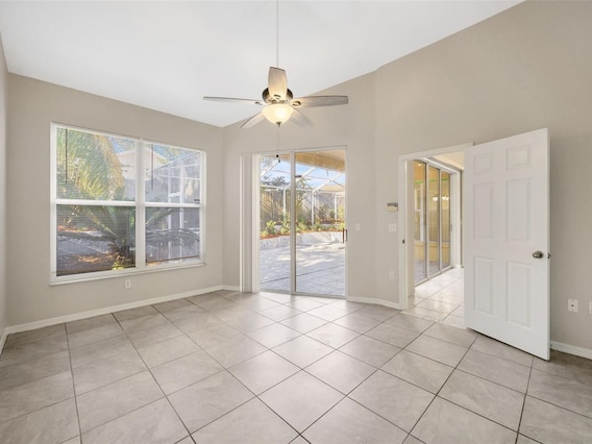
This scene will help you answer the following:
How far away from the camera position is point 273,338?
2.95 meters

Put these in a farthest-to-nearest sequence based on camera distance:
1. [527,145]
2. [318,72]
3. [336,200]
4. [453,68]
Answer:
[336,200] → [318,72] → [453,68] → [527,145]

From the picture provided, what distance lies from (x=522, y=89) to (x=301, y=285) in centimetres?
392

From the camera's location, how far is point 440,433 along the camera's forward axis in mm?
1583

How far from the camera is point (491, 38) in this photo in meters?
2.86

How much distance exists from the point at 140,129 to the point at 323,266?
12.7 ft

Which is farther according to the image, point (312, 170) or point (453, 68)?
point (312, 170)

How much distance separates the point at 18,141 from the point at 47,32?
1334 millimetres

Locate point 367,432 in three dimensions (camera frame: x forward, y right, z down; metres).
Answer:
(1.61, 0.44, 1.28)

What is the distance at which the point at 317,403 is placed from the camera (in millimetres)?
1886

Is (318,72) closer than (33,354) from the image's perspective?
No

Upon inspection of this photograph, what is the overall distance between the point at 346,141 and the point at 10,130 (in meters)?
4.10

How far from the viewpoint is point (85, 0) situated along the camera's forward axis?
2342mm

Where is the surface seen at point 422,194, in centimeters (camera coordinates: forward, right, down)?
(547, 265, -58)

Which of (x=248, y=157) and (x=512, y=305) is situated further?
(x=248, y=157)

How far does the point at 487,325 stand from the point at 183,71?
4586 millimetres

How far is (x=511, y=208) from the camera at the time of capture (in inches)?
102

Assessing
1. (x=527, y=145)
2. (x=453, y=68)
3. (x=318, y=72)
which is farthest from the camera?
(x=318, y=72)

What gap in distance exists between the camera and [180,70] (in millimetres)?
3345

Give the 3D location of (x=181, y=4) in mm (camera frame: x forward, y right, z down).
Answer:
(2434, -1004, -1928)

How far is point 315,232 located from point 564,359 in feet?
10.8

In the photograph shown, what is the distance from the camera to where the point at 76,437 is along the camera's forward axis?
168cm

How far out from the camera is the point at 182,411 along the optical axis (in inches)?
73.5
